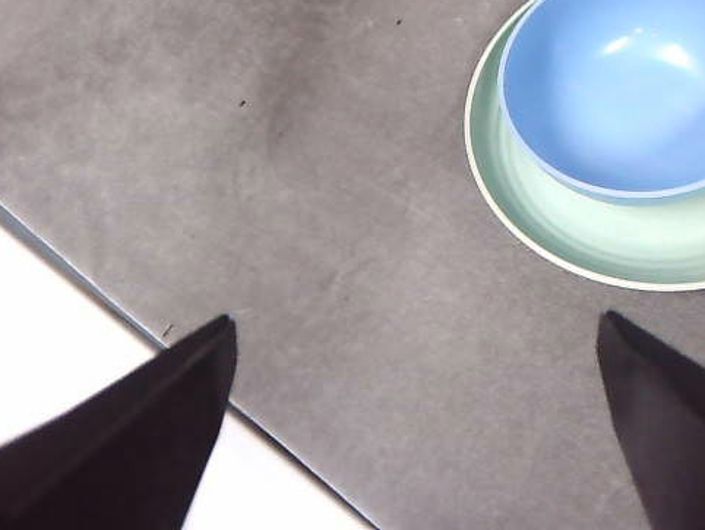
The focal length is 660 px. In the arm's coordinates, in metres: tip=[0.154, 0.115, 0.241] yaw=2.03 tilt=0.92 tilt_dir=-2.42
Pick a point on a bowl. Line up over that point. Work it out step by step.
Bowl: at (650, 69)
Where the gripper would land: (569, 463)
Error right in the image ≈ 0.068 m
Error up in the image ≈ 0.204 m
Image right, in the arm's axes = (cos(yaw), sin(yaw)) = (cos(2.03), sin(2.03)) = (-0.443, 0.896)
Image up, in the arm's axes = (-sin(yaw), cos(yaw)) = (-0.896, -0.443)
Move = error right · image right + error up · image up = 0.068 · (-0.443, 0.896) + 0.204 · (-0.896, -0.443) = (-0.213, -0.029) m
Goal = tip + move = (0.154, 0.115) + (-0.213, -0.029) = (-0.059, 0.086) m
Length of the move = √((-0.213)² + (-0.029)²) = 0.215 m
Lined up before the move (within 0.02 m)? 0.215 ≥ 0.02, so no
